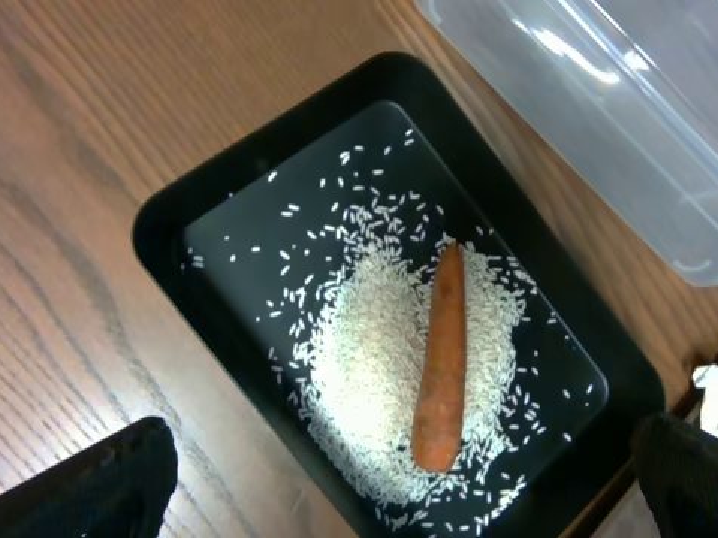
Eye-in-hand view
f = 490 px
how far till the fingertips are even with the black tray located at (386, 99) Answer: 250 mm ahead.
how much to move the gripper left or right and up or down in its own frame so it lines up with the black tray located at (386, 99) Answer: You'd move 9 mm to the left and 34 mm up.
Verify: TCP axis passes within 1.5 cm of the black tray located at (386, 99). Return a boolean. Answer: false
